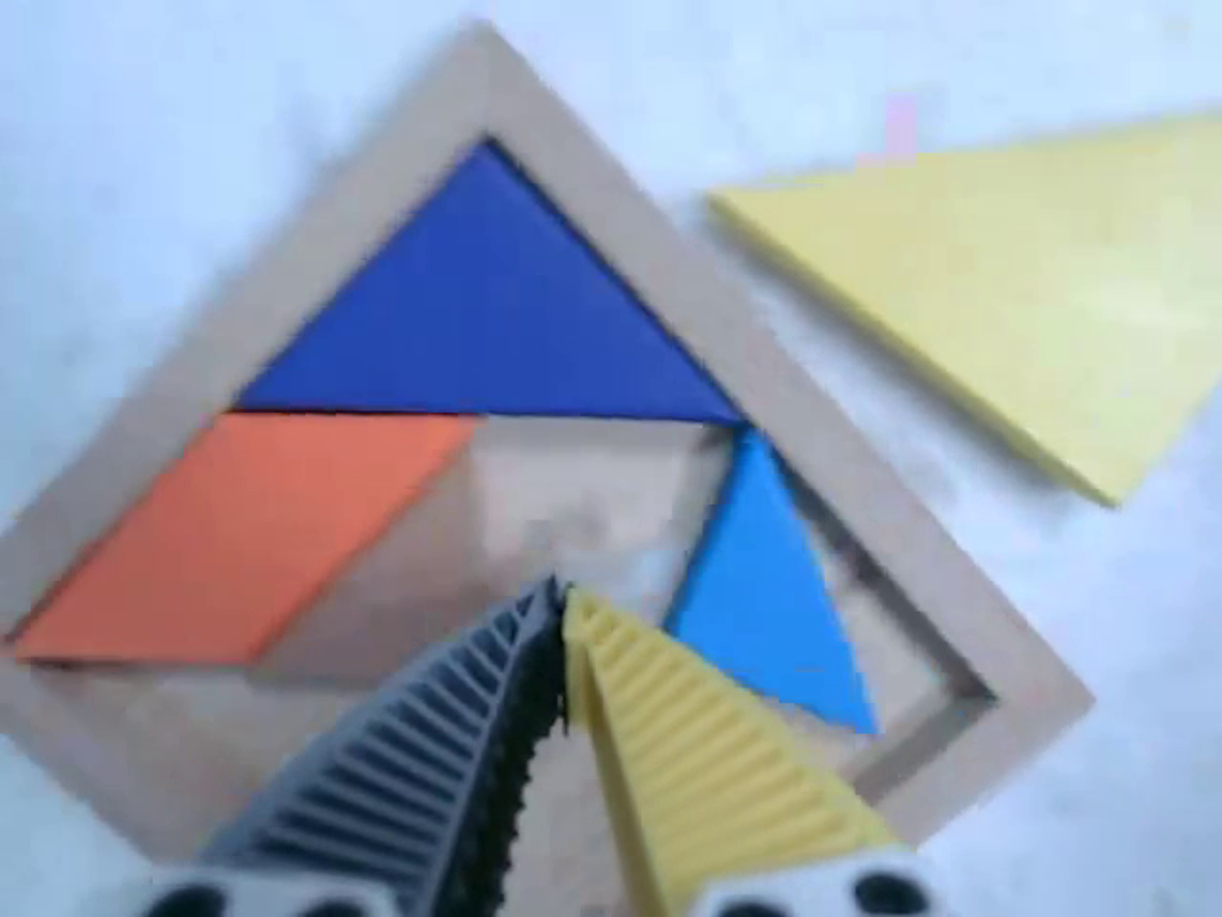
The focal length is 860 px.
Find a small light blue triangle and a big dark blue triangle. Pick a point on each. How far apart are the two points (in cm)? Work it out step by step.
Small light blue triangle: at (764, 593), depth ≈ 11.9 cm
Big dark blue triangle: at (487, 297), depth ≈ 11.1 cm
Offset across the image ≈ 5.4 cm
Depth offset = 11.9 - 11.1 = 0.8 cm
Straight-line distance = √(offset across the image² + depth offset²) = √(5.4² + 0.8²) = 5.5 cm
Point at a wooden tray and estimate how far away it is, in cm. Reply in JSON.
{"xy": [631, 239], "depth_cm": 11.0}
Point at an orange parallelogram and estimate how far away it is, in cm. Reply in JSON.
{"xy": [249, 526], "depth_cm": 11.8}
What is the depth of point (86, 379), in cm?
12.4
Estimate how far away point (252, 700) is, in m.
0.131
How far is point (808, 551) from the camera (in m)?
0.118
